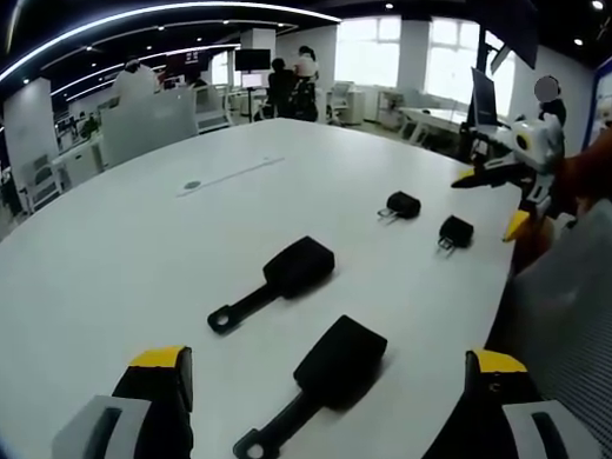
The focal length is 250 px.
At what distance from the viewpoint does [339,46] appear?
14.390 ft

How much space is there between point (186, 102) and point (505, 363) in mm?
1297

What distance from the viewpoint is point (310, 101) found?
9.235 feet

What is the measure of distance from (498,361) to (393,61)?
5239mm

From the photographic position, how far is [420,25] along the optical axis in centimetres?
306.9

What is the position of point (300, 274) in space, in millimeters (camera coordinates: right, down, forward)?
(-6, 49, 265)

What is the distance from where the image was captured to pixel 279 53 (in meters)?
5.54

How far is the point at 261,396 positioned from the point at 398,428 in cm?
11.9

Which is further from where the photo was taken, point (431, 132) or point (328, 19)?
point (328, 19)

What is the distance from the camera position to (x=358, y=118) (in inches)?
164.90

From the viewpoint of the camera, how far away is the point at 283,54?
547.3cm

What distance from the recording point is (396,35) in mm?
3503

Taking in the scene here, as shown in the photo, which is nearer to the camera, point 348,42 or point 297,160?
point 297,160

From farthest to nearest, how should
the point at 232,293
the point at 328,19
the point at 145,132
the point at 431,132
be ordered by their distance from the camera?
the point at 328,19 > the point at 431,132 > the point at 145,132 > the point at 232,293

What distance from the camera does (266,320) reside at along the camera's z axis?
243 mm

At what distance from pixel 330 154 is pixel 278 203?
288 millimetres

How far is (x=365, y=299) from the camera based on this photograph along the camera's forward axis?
0.858 ft

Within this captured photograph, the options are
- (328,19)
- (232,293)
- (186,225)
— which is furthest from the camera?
(328,19)

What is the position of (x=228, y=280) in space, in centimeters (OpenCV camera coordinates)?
(-9.4, 6.2, 28.7)

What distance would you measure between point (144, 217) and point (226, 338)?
1.066 feet

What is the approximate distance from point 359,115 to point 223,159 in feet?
13.78

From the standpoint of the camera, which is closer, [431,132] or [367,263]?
[367,263]

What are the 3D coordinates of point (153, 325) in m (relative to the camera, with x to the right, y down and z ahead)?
(-0.174, 0.107, 0.228)
